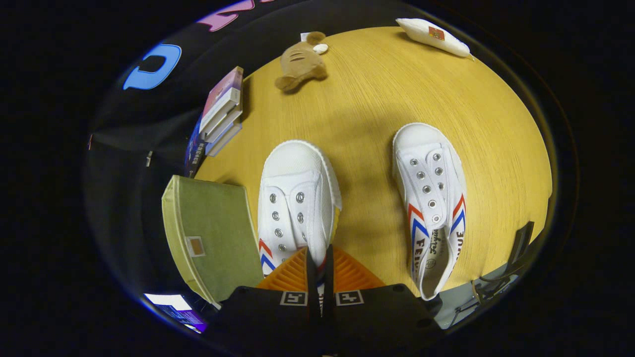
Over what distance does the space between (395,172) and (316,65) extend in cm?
29.2

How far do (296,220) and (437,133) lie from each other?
20.5 cm

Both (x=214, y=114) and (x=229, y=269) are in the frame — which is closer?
(x=229, y=269)

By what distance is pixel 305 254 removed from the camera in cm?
11.9

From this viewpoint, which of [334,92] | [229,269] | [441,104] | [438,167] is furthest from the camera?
[334,92]

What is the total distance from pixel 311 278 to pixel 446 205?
16.4cm

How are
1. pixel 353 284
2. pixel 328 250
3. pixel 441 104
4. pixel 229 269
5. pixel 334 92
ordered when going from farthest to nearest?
pixel 334 92 → pixel 229 269 → pixel 441 104 → pixel 328 250 → pixel 353 284

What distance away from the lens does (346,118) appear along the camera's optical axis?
26.1 centimetres

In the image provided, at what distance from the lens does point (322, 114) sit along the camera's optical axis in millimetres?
282

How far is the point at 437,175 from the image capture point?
0.154 m

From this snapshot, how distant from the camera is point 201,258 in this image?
0.185 m

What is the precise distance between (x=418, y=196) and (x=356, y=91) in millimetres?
238

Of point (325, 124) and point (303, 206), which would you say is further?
point (325, 124)

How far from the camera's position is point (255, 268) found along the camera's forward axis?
0.919 ft

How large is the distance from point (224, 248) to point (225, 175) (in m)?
0.252

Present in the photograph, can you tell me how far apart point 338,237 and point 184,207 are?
0.866 feet

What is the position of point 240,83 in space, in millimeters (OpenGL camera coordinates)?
(-234, 334, -335)

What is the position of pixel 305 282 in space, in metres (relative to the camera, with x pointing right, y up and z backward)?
(-0.010, -0.068, -0.082)

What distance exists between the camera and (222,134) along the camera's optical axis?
37.9 cm

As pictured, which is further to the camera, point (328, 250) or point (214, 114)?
point (214, 114)

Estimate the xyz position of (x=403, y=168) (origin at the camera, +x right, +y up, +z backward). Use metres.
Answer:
(0.097, 0.023, -0.176)

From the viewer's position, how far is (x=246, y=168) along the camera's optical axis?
0.364 meters

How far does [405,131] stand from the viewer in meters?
0.180
